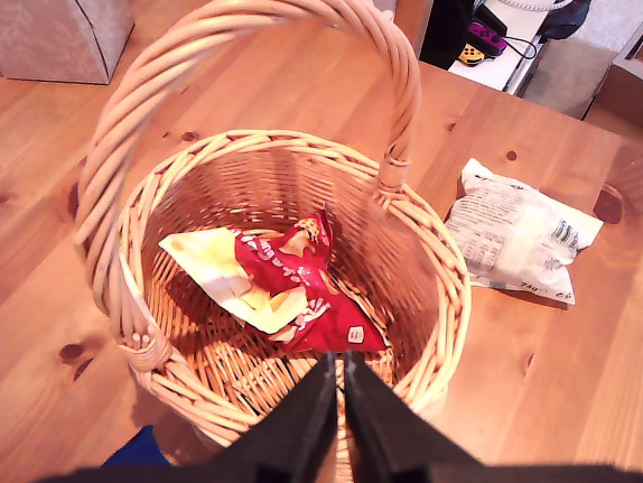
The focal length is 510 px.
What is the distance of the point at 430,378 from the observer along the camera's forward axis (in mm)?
241

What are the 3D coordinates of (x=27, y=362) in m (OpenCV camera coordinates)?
(-0.214, 0.088, 0.368)

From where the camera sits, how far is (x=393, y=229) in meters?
0.313

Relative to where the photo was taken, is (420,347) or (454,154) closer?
(420,347)

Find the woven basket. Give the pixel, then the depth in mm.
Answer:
[427,263], 286 mm

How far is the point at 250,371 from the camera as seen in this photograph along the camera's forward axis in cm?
35.3

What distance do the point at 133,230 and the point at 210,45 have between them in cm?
15.0

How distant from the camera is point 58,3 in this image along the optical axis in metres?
0.437

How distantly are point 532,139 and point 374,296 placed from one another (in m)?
0.225

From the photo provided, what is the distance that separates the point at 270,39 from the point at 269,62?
34mm

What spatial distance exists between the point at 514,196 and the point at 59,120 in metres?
0.418

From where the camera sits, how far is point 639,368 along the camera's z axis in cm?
36.1

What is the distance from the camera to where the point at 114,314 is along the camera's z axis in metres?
0.203

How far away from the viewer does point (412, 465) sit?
7.7cm

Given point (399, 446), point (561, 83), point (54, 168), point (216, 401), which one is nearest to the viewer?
point (399, 446)

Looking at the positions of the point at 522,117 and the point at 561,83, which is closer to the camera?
the point at 522,117

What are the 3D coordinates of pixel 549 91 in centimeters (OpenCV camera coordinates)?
(65.6, -43.2, 148.0)

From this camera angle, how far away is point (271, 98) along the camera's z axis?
0.502 metres
